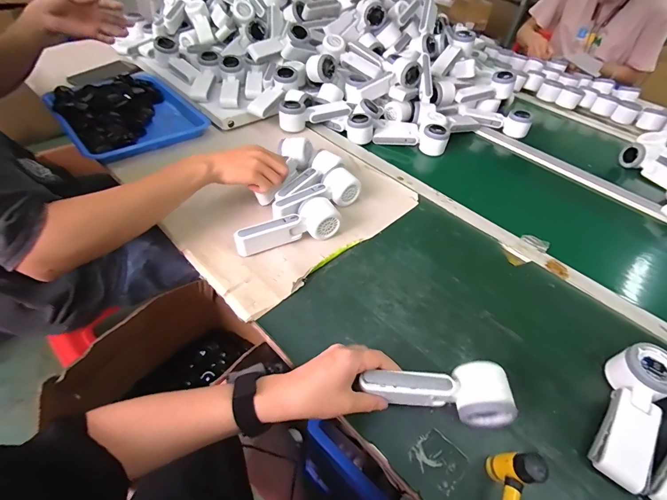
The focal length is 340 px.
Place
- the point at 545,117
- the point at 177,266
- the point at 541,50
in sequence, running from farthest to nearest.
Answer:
1. the point at 541,50
2. the point at 545,117
3. the point at 177,266

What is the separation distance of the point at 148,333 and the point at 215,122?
523 mm

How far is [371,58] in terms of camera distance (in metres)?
0.895

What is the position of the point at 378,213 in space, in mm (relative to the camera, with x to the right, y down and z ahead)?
(82, -66, 621)

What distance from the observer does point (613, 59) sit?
52.25 inches

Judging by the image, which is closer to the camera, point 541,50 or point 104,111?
point 104,111

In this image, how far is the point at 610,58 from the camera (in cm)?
132.8

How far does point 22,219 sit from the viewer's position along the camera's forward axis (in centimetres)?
38.9

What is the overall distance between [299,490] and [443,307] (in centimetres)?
73.0

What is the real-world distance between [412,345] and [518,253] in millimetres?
278

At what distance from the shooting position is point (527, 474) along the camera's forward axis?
0.301 m

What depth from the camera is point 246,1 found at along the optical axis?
3.142 feet

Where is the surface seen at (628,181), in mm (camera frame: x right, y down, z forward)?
(730, -169, 847)

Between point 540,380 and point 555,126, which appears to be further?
point 555,126

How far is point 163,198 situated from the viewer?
48.6cm

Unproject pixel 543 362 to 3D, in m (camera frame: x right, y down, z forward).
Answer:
(0.271, 0.145, 0.442)

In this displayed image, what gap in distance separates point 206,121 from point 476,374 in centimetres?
71.2

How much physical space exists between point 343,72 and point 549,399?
819 millimetres

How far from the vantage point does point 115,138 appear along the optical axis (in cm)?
67.8

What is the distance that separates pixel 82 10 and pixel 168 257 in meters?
0.499

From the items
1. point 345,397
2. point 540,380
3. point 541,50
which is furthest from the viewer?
point 541,50

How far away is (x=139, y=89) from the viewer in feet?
2.716

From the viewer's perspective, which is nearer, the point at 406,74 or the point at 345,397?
the point at 345,397
